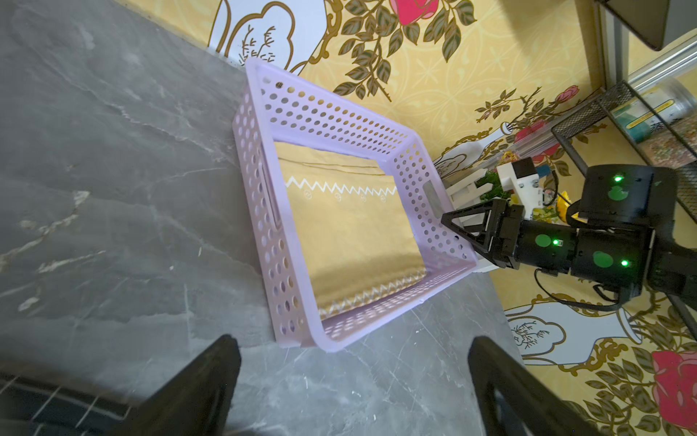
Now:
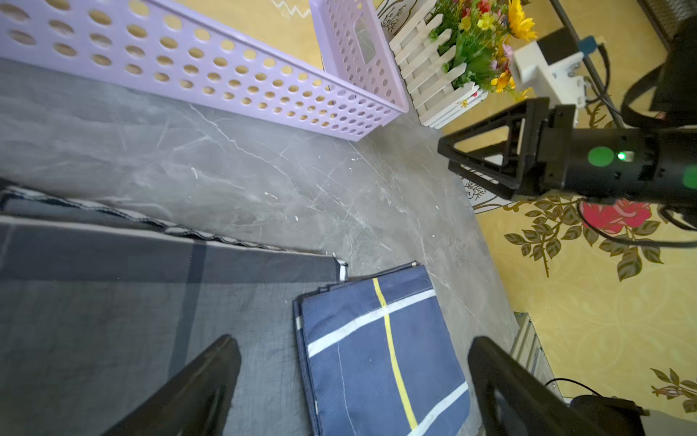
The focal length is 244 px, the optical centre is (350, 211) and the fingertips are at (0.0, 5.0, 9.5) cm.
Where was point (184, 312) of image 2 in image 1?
out of view
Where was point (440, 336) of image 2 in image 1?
out of view
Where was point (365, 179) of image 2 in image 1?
[427, 352]
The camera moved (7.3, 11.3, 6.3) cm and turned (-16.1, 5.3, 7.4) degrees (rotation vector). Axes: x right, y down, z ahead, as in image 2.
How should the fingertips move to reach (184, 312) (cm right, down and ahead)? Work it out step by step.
Match in image 1: out of view, so can't triangulate
Estimated depth ≈ 14.4 cm
Right of the camera ≈ -9.8 cm
Down from the camera ≈ 5.6 cm
Offset = (right, down, depth) - fingertips = (-9.8, 5.6, 14.4) - (0.0, 5.0, 9.5) = (-9.8, 0.6, 4.9) cm
If I closed now, would that point be between the fingertips? no
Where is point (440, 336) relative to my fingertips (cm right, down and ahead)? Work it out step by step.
Match in image 1: out of view, so can't triangulate
Estimated depth ≈ 31.5 cm
Right of the camera ≈ 11.7 cm
Down from the camera ≈ 15.1 cm
Offset = (right, down, depth) - fingertips = (11.7, 15.1, 31.5) - (0.0, 5.0, 9.5) = (11.7, 10.1, 22.0) cm
If I closed now, would that point be between the fingertips? no
